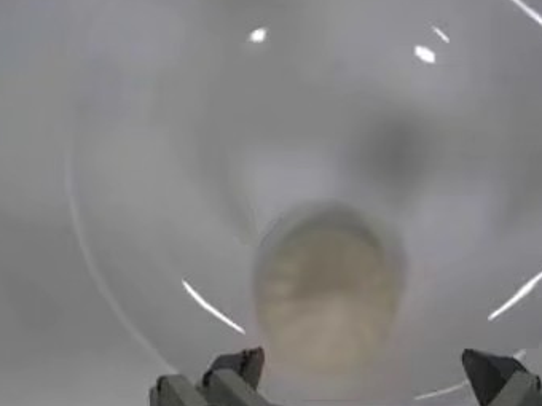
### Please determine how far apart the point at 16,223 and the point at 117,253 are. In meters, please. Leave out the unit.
0.069

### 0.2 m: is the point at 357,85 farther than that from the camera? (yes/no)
Yes.

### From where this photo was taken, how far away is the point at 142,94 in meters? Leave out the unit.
0.317

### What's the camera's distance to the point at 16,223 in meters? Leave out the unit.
0.323

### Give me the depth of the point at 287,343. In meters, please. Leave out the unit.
0.299

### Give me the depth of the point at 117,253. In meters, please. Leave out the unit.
0.299

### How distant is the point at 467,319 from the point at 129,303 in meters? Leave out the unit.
0.199

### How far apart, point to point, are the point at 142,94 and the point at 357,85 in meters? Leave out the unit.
0.127

